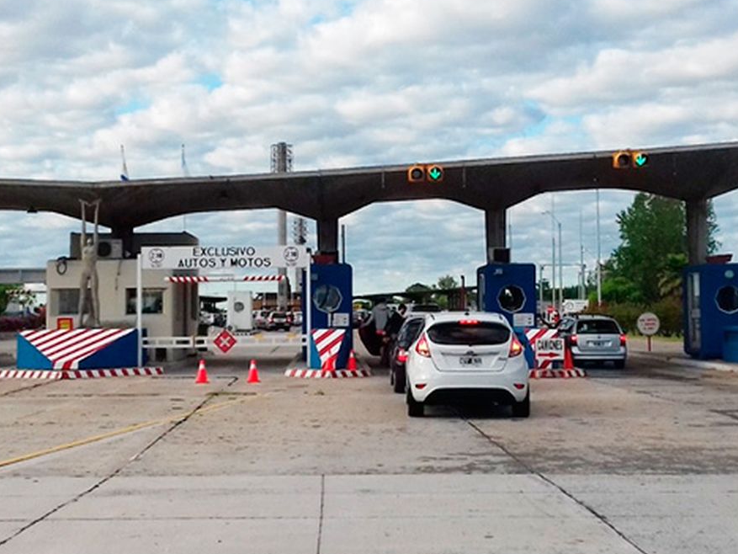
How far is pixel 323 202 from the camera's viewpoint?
35.4m

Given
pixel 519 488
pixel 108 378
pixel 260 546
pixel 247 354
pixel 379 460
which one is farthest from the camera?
pixel 247 354

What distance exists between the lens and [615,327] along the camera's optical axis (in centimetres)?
3092

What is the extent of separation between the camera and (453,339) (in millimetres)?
16224

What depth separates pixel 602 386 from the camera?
77.3 ft

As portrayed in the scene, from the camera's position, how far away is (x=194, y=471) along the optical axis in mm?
11509

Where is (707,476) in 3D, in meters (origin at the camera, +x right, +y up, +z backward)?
(3.45, -2.03, -11.02)

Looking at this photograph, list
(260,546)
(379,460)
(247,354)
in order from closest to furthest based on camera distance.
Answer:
(260,546) < (379,460) < (247,354)

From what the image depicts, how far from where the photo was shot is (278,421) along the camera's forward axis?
54.2 ft

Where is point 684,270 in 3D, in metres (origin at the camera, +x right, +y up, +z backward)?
(9.38, 0.18, -32.28)

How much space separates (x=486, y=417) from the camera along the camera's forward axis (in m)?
17.0

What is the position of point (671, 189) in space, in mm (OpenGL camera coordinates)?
(9598, 2766, -34552)

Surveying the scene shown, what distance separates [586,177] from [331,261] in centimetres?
844

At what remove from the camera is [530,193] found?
34766 millimetres

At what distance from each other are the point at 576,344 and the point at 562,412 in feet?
42.7

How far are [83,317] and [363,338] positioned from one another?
9.76 m

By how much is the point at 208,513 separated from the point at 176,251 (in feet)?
68.6

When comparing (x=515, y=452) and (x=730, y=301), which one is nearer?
(x=515, y=452)

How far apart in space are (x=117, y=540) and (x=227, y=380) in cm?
1836

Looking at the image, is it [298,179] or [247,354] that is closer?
[298,179]

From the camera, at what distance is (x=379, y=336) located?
112ft

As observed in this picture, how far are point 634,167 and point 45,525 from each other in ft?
77.8

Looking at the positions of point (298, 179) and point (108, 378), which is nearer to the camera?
point (108, 378)
